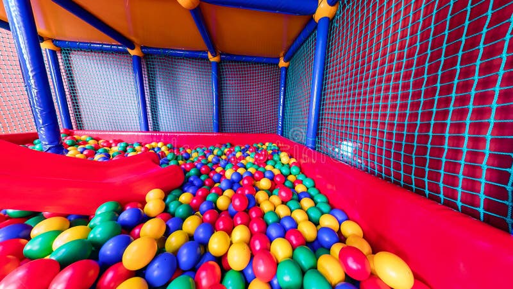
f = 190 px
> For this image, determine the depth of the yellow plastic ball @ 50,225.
36.7 centimeters.
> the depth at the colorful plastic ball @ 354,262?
31.3 centimeters.
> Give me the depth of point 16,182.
36.5 centimeters.
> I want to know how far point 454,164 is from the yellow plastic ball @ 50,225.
75.7 centimeters.
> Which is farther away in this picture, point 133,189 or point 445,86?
Point 133,189.
